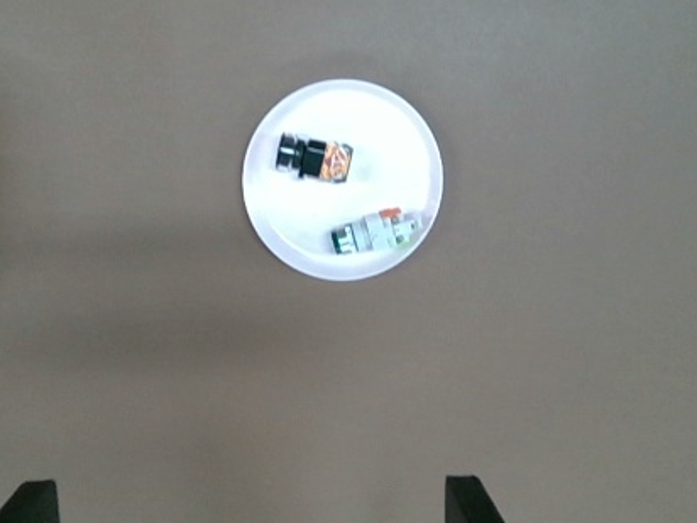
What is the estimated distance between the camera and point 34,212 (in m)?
0.620

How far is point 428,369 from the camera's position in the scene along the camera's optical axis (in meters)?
0.668

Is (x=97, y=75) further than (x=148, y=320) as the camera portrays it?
No

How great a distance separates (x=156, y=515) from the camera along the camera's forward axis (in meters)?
0.694

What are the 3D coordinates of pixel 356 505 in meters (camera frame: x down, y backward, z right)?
(0.258, -0.698, 0.007)

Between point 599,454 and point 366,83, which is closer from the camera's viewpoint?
point 366,83

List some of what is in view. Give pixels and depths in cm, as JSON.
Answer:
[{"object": "green button", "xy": [373, 232], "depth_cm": 61.3}, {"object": "small white plate", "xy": [291, 225], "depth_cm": 62.6}, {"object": "orange switch", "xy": [315, 156], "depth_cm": 60.3}]

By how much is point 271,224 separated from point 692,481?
50.8 centimetres

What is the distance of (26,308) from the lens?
25.22 inches

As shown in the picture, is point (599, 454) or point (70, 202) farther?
point (599, 454)

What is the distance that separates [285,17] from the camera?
0.590 metres

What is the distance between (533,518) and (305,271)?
1.182ft

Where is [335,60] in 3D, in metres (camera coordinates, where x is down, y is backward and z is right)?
(-0.185, -0.600, -0.012)

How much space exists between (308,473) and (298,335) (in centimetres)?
15.1

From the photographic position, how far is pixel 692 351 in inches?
26.47

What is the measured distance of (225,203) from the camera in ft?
2.050

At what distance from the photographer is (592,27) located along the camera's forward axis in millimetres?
602

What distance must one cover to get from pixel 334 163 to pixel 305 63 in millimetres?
96
